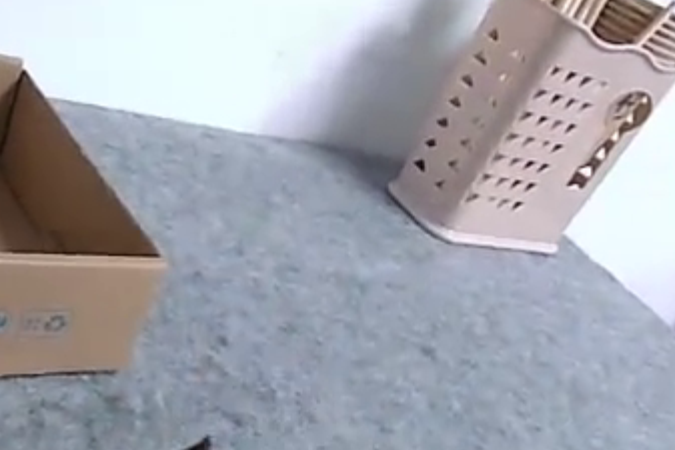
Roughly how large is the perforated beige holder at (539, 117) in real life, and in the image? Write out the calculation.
Physical size ≈ 15.3 cm
Edge pixels: (470, 242), (590, 31)
Size in the image = √((590 - 470)² + (242 - 31)²) = 243 px
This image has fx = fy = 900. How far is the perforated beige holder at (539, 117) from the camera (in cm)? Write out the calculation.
Depth = focal length × physical size / size in the image = 900 × 15.3 / 243 = 56.7 cm
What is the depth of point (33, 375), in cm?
32.2
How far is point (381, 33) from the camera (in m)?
0.625
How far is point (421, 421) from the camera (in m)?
0.416
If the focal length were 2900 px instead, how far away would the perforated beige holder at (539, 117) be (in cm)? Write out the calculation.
Depth = focal length × physical size / size in the image = 2900 × 15.3 / 243 = 182.6 cm
